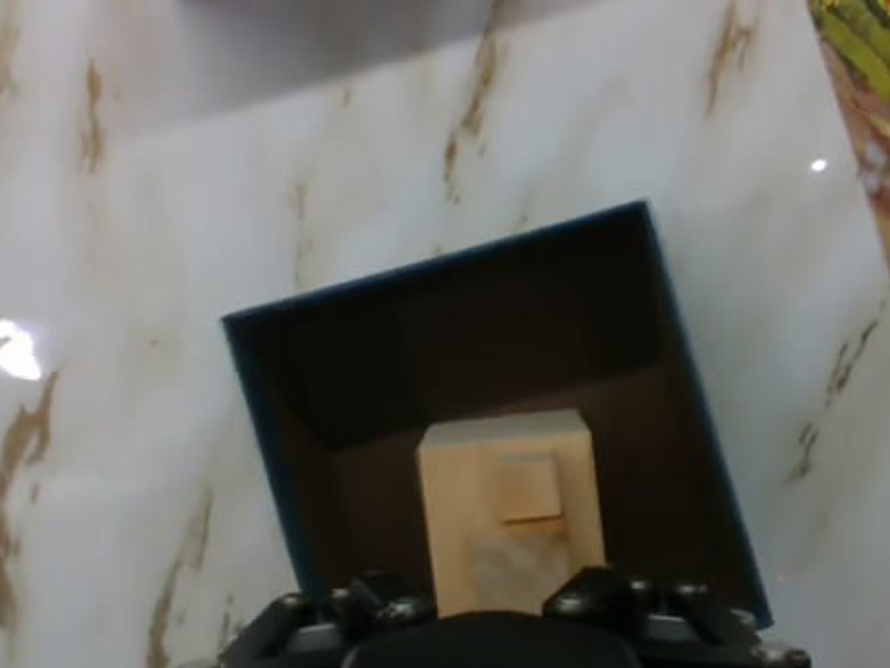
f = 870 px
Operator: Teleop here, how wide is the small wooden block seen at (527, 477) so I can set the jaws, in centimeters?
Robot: 2.0 centimeters
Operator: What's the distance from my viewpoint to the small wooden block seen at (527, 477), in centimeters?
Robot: 27.6 centimeters
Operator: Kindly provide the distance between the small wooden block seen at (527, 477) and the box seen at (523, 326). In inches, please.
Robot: 3.6 inches
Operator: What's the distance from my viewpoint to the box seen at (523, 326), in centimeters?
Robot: 35.2 centimeters
